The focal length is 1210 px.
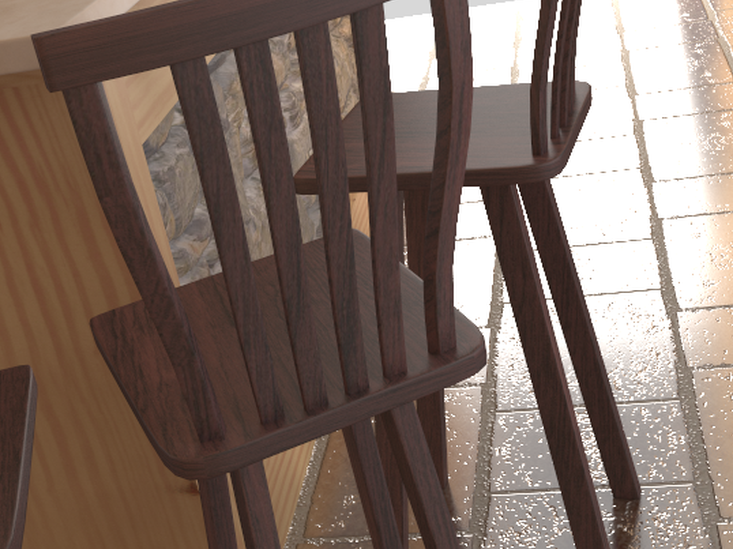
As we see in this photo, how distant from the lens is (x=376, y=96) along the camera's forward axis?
1.12 metres

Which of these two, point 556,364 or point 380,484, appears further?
point 556,364

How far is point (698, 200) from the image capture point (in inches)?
141

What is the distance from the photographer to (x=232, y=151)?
2.50 m

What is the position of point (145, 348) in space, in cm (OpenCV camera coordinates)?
(-27, 9, 148)

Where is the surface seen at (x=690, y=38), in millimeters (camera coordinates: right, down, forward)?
(1311, -956, 4944)

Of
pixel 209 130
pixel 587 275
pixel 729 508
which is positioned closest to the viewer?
pixel 209 130

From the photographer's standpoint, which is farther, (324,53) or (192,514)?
(192,514)

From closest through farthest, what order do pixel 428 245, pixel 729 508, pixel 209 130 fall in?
pixel 209 130 → pixel 428 245 → pixel 729 508

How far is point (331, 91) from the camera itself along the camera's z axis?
1.09m

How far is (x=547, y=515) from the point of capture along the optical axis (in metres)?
2.41

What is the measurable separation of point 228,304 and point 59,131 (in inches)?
16.1

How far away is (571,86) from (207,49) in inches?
39.7

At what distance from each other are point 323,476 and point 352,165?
3.18ft

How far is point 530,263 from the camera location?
1.93 metres

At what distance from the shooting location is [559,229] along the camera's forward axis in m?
2.13

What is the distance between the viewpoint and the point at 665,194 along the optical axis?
3652 mm

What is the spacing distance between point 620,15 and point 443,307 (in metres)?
4.40

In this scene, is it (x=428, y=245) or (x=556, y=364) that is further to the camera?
(x=556, y=364)

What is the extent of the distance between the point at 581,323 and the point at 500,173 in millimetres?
523

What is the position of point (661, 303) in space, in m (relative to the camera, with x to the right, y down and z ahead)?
(0.74, 0.07, 3.07)

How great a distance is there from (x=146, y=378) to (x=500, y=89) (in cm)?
97

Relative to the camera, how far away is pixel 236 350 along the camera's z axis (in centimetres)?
143
